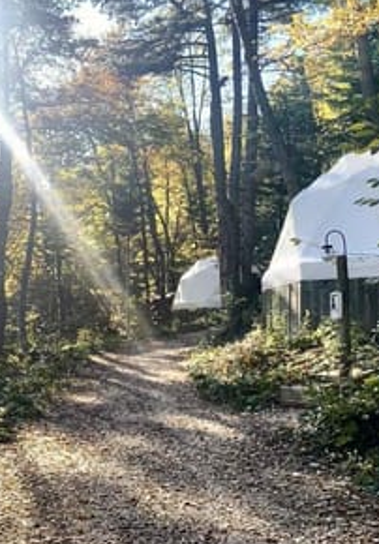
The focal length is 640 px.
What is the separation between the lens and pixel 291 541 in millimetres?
4311

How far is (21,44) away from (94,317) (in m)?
14.8

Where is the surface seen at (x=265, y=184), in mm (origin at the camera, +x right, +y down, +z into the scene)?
(2573, -3114, 22594)

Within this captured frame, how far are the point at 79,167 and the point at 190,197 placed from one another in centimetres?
900

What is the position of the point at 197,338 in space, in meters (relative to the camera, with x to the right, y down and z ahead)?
(0.19, 2.17, 21.78)

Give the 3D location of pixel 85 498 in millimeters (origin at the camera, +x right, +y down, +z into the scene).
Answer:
(-866, 1820, 5249)

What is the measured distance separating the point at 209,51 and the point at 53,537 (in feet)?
55.4

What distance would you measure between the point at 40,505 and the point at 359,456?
2.72 m

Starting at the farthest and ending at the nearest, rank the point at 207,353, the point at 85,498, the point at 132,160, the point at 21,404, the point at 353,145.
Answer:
1. the point at 132,160
2. the point at 207,353
3. the point at 21,404
4. the point at 85,498
5. the point at 353,145

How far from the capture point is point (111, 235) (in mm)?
30154

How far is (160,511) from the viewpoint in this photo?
494cm

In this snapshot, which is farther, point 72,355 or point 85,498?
point 72,355

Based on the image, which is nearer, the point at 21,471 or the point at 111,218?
the point at 21,471

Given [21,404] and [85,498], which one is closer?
[85,498]

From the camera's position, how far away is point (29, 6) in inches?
544

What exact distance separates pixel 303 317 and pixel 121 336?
11.7 meters

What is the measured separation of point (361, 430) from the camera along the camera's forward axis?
6113 millimetres

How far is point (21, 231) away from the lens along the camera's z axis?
24.3 meters

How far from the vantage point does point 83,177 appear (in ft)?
87.6

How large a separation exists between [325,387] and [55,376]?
608cm

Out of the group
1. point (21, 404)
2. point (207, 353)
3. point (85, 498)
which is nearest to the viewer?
point (85, 498)

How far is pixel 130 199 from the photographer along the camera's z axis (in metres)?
27.7

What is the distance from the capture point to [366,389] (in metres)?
6.11
